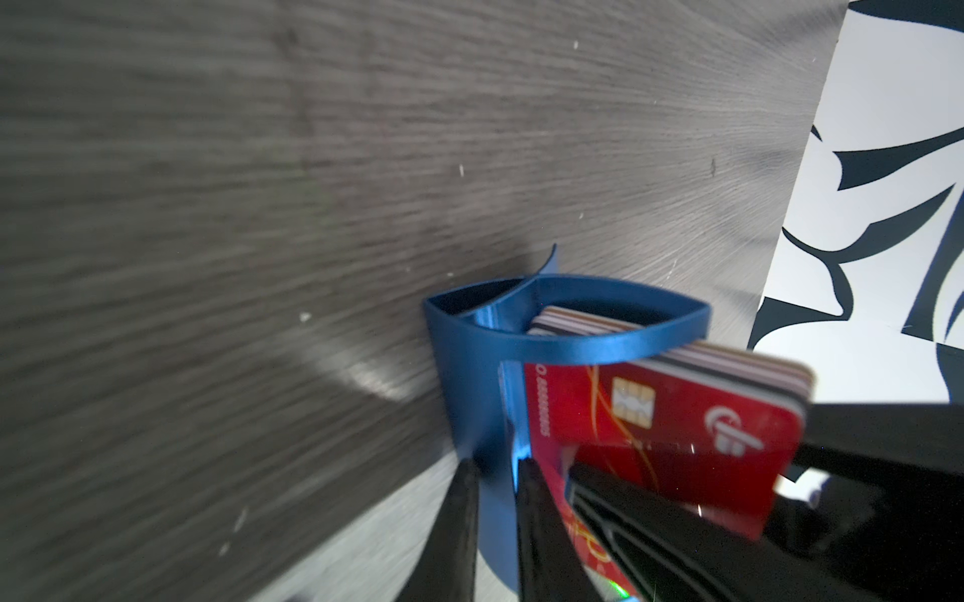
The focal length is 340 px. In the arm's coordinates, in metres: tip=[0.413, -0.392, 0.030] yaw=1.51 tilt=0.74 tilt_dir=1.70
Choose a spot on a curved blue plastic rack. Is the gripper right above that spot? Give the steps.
Curved blue plastic rack: pixel (467, 343)
Where the gripper would land: (485, 485)
Gap right in the image ~ -0.007 m
Gap up in the image ~ 0.044 m
Image right, in the arm's axes = (cos(yaw), sin(yaw)) = (cos(1.51), sin(1.51)) = (0.061, 0.998)
Image up, in the arm's axes = (-sin(yaw), cos(yaw)) = (-0.998, 0.061)
Move = gap right * image right + gap up * image up = -0.007 * (0.061, 0.998) + 0.044 * (-0.998, 0.061) = (-0.044, -0.004) m
New position = tip + move = (0.413, -0.392) + (-0.044, -0.004) = (0.369, -0.396) m
Length of the move = sqrt((-0.044)**2 + (-0.004)**2) = 0.044 m
Lined up (within 0.02 m)? 0.044 >= 0.02, so no
